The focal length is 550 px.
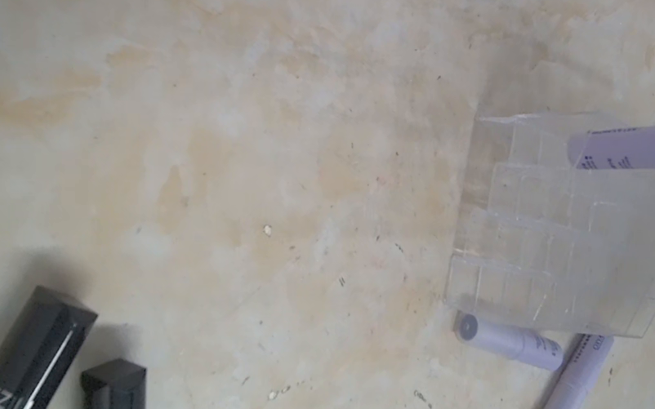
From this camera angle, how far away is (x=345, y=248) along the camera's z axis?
248mm

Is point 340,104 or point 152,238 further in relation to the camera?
point 340,104

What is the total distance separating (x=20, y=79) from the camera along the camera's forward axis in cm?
16.6

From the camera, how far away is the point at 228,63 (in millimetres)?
204

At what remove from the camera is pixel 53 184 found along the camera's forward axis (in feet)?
0.58

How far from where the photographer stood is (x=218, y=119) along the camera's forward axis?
205mm

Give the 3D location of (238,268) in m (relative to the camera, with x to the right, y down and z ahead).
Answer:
(-0.034, 0.022, 0.218)

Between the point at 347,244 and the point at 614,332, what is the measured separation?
24.3cm

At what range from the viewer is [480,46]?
285 mm

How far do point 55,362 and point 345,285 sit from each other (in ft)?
0.39

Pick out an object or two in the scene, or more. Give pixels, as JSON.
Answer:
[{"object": "clear organizer", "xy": [541, 230]}]

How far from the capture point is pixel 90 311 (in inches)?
7.02

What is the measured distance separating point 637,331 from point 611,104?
16.0 cm

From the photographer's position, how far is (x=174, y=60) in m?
0.19

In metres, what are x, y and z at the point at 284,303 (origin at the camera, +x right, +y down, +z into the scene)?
(-0.017, 0.036, 0.233)

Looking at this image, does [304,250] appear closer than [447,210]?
Yes

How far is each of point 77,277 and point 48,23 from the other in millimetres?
77
